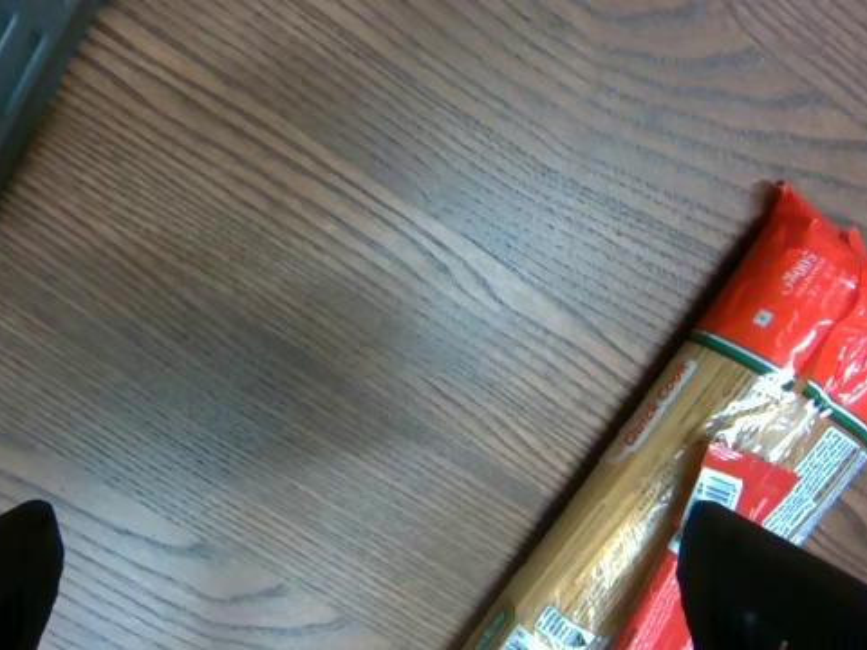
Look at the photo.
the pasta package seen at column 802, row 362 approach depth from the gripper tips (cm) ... 11
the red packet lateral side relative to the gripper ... right
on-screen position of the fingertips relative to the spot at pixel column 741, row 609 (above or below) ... above
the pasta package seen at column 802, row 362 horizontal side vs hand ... right
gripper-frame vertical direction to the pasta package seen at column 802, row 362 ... down
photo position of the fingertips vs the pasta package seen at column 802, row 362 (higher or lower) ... lower
